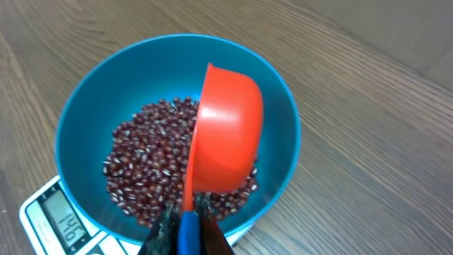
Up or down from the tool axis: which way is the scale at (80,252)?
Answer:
down
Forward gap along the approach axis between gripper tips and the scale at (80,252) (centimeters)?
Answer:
9.2
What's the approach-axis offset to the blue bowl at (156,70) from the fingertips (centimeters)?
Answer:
18.0
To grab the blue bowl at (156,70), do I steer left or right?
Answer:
left
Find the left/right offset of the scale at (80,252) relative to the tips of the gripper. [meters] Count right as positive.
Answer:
-0.096
